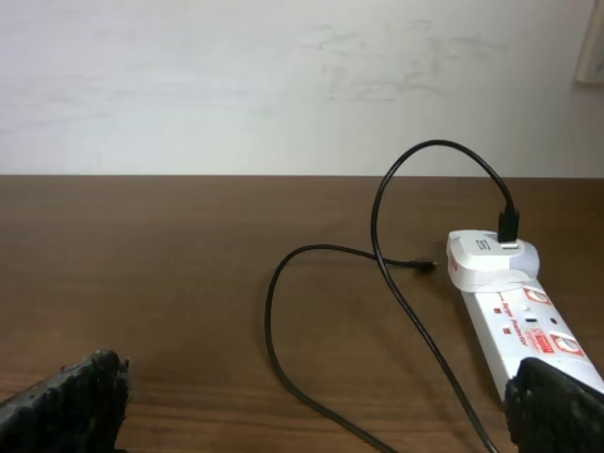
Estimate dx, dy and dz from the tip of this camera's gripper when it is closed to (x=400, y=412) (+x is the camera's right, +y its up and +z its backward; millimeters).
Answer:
(63, -91, -178)

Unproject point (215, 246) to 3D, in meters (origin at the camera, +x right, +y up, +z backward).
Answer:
(-0.096, -0.022, -0.462)

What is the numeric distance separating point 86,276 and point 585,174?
2.229ft

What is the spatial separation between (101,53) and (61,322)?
0.38 metres

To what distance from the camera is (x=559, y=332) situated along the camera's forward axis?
0.956ft

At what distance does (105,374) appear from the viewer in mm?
89

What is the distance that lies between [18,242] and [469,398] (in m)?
0.50

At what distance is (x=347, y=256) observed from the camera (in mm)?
435

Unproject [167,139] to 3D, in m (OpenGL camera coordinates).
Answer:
(-0.197, 0.129, -0.611)

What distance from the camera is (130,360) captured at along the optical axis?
322mm

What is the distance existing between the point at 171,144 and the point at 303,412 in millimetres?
463

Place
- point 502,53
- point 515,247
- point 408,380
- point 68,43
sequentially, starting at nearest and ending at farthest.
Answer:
point 408,380
point 515,247
point 502,53
point 68,43

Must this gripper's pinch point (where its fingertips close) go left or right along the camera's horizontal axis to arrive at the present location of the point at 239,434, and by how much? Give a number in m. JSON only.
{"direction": "left", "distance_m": 0.044}

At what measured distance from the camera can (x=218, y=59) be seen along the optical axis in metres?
0.55

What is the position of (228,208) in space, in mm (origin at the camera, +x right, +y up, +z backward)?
(-96, 24, -540)

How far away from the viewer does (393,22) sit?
51.2cm

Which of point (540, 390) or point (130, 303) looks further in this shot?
point (130, 303)

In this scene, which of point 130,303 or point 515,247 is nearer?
point 515,247

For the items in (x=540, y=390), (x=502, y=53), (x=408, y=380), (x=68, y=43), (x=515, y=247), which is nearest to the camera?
(x=540, y=390)

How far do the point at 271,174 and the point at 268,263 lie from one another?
23.3cm

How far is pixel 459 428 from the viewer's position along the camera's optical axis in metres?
0.26

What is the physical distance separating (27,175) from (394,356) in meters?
0.64

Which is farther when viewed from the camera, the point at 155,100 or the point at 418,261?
the point at 155,100

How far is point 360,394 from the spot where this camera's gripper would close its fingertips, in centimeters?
21.2

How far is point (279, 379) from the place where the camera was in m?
0.30

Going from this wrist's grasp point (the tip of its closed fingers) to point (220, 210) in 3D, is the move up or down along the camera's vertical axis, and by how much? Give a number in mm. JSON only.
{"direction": "up", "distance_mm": 55}

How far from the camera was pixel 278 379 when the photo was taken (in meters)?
0.30
